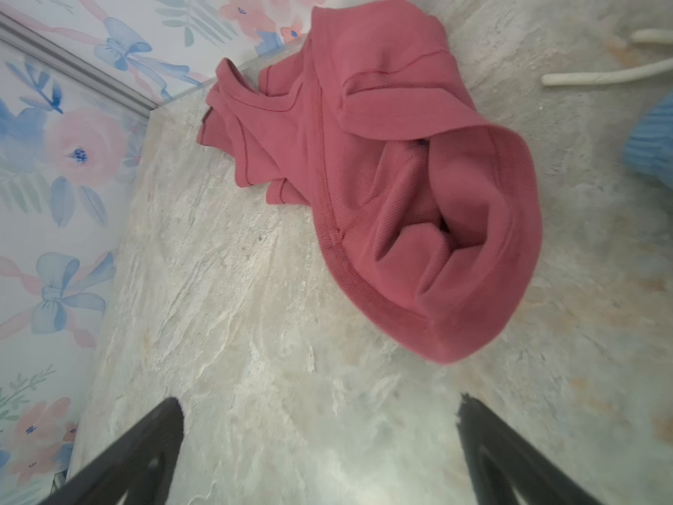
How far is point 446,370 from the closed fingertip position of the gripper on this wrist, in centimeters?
13.0

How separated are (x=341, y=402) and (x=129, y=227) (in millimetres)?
530

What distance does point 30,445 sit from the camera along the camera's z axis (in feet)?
1.643

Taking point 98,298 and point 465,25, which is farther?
point 98,298

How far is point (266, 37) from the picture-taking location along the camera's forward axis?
1.242ft

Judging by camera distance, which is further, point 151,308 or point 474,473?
point 151,308

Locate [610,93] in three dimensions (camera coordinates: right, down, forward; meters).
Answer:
(0.158, -0.086, 0.173)

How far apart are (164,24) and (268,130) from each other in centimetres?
25.6

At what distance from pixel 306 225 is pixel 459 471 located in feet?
0.711

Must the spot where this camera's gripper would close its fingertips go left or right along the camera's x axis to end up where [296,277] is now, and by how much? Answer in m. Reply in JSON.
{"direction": "left", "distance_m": 0.035}

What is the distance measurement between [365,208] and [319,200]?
0.150ft

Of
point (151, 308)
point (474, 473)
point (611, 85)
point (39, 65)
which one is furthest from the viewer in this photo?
point (39, 65)

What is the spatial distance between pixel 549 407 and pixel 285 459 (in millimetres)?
207

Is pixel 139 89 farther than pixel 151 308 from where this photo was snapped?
Yes

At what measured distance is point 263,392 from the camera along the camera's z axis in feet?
0.911

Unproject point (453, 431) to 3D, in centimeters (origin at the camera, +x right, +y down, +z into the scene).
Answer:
(7.4, 10.7, 18.6)

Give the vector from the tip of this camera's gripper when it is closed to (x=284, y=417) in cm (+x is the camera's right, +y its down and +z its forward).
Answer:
(-4.3, 9.2, 16.5)

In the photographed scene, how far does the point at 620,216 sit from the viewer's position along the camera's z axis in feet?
0.530

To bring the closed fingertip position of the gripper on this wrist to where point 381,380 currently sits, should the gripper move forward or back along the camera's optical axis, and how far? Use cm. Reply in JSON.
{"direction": "forward", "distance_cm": 12.3}

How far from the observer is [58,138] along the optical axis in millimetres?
500

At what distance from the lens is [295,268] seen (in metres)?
0.284

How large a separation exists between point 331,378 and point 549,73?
0.258 metres

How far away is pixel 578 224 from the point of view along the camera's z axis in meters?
0.171

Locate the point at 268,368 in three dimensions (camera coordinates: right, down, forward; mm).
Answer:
(-69, 109, 280)

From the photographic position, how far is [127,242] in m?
0.526

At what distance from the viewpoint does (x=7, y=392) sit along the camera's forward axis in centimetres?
46.8

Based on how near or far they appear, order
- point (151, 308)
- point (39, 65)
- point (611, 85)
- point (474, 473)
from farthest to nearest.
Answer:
point (39, 65), point (151, 308), point (611, 85), point (474, 473)
